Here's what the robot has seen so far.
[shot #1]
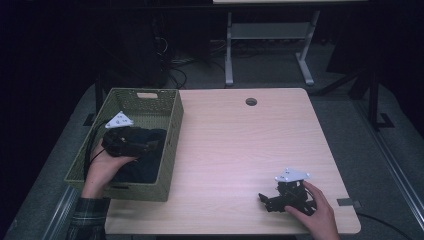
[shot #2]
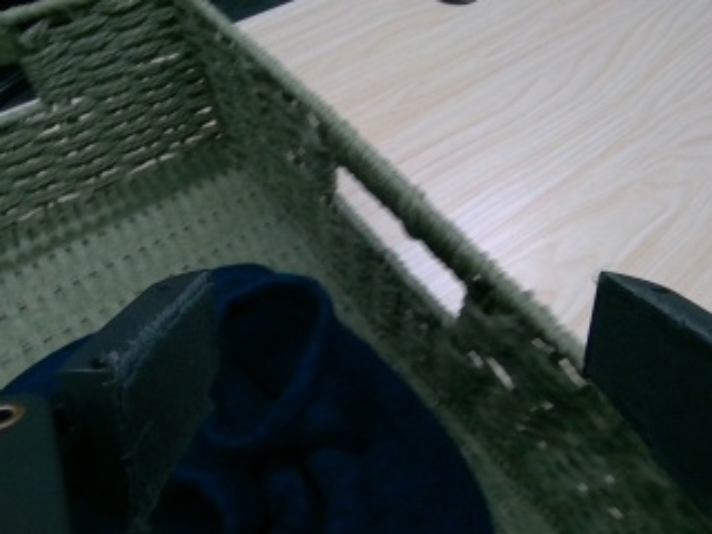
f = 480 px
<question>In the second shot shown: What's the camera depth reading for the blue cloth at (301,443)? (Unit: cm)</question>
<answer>18.0 cm.</answer>
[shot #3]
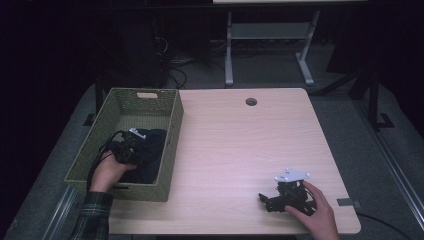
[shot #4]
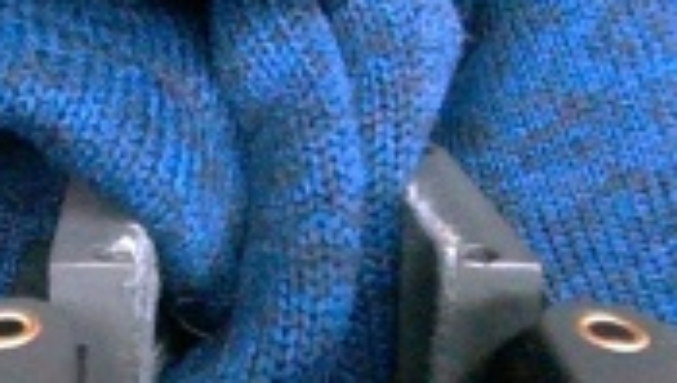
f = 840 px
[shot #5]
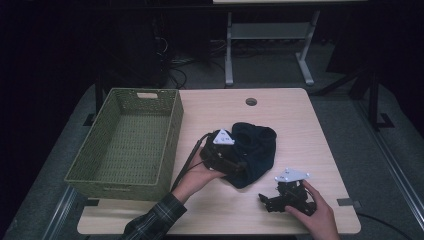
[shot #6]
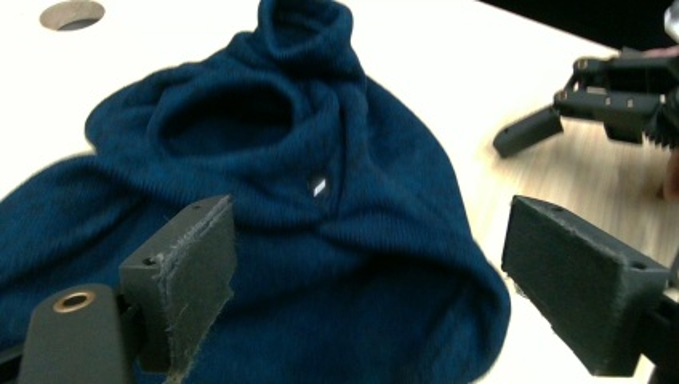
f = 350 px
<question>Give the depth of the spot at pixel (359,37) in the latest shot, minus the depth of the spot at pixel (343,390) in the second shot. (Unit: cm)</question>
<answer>11.3 cm.</answer>
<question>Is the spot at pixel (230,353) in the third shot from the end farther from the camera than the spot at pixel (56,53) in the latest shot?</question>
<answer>No.</answer>
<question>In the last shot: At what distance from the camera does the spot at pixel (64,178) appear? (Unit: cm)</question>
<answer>18.2 cm.</answer>
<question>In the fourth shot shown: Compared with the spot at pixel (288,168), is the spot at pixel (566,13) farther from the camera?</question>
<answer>Yes.</answer>
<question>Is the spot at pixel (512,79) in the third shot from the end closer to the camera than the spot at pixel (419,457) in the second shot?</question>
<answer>Yes.</answer>
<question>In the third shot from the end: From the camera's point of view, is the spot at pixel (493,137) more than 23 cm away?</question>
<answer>No.</answer>
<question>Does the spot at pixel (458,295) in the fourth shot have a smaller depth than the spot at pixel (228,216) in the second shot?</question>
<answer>Yes.</answer>
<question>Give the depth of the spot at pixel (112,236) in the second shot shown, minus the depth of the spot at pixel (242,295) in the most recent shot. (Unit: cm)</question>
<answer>12.8 cm.</answer>
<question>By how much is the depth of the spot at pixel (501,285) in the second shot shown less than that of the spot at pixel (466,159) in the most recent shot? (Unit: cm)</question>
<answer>9.5 cm.</answer>
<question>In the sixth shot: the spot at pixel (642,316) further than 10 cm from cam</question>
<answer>No.</answer>
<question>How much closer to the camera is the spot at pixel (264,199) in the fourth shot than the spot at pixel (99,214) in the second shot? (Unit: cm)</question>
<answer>21.7 cm.</answer>
